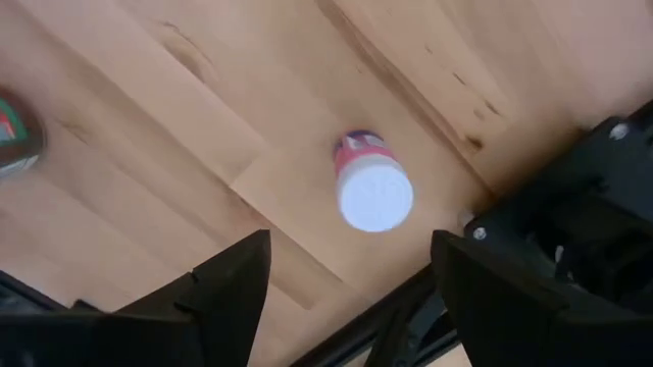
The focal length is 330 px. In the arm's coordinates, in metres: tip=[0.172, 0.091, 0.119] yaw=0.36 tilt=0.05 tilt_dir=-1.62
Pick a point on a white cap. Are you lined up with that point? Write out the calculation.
White cap: pixel (374, 188)
Where the gripper would land: (346, 171)
Gap right in the image ~ 0.014 m
Gap up in the image ~ -0.005 m
Image right, in the arm's axes = (cos(yaw), sin(yaw)) = (cos(0.36), sin(0.36)) = (0.936, 0.352)
Image up, in the arm's axes = (-sin(yaw), cos(yaw)) = (-0.352, 0.936)
Move = gap right * image right + gap up * image up = 0.014 * (0.936, 0.352) + (-0.005) * (-0.352, 0.936) = (0.015, 0.000) m
New position = tip + move = (0.172, 0.091) + (0.015, 0.000) = (0.187, 0.091) m
Distance to move = sqrt(0.015**2 + 0.000**2) = 0.015 m
Lined up (within 0.02 m)? 0.015 < 0.02, so yes
